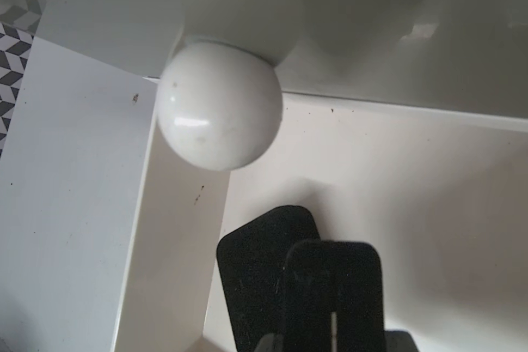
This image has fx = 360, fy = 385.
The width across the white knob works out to 2.7 centimetres.
